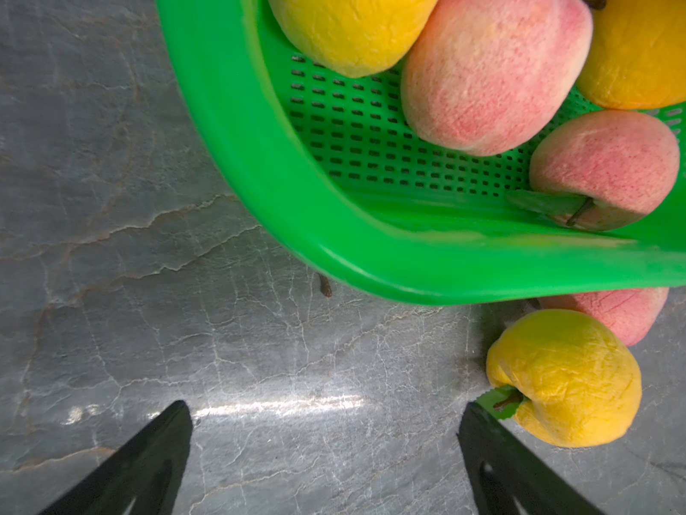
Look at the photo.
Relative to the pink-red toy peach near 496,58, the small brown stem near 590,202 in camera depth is farther.
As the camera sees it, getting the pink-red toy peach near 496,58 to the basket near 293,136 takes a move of 7.6 centimeters to the left, 5.1 centimeters down and 5.7 centimeters back.
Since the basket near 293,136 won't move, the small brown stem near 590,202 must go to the left in the image to meet it.
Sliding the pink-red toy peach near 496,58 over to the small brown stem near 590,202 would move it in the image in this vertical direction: down.
